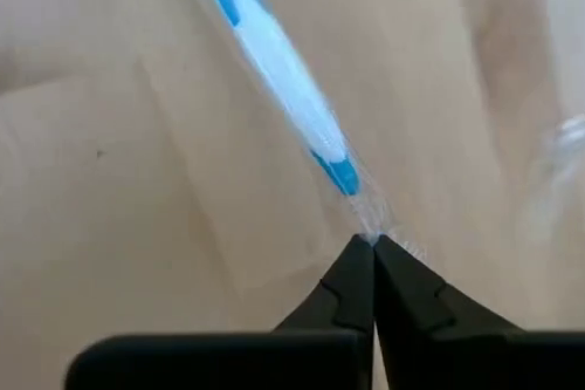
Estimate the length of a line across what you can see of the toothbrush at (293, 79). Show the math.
Physical size ≈ 1.7 cm
Edges: (272, 93), (308, 71)
Apparent size = sqrt((308 - 272)^2 + (93 - 71)^2) = 42 px
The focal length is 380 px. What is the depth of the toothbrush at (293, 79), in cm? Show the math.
Depth = focal length * physical size / apparent size = 380 * 1.7 / 42 = 15.4 cm
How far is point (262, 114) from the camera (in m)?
0.152
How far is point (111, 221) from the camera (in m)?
0.139
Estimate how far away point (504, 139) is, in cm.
18.9
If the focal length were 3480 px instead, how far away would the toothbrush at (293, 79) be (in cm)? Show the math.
Depth = focal length * physical size / apparent size = 3480 * 1.7 / 42 = 140.9 cm
